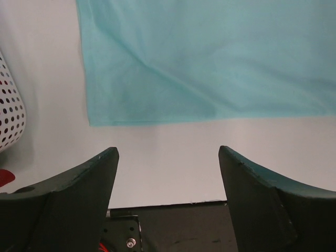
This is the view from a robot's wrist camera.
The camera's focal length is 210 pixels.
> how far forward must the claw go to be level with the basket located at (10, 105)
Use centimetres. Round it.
10 cm ahead.
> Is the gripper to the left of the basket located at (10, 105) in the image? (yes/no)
no
